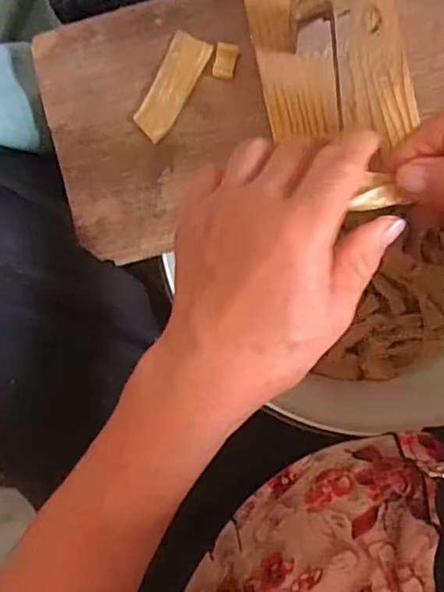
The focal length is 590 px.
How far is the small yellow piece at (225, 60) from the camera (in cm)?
38.7
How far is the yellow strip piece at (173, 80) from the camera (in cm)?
39.3
